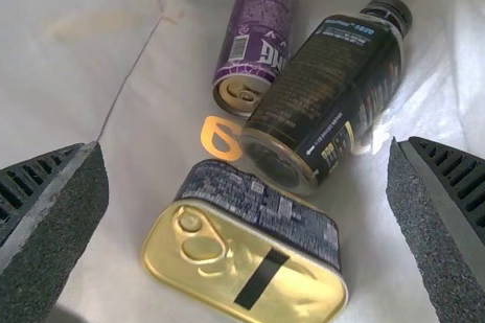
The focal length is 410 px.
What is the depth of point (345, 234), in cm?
25.4
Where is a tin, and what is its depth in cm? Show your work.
Position in the image: (249, 250)
Opposite edges: (168, 209), (347, 296)
Apparent size = sqrt((347 - 168)^2 + (296 - 209)^2) = 199 px
True size: about 9.6 cm
Depth = focal length * true size / apparent size = 410 * 9.6 / 199 = 19.8 cm
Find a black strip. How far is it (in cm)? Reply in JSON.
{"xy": [249, 295], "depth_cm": 20.4}
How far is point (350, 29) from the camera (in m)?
0.287
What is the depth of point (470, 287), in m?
0.067
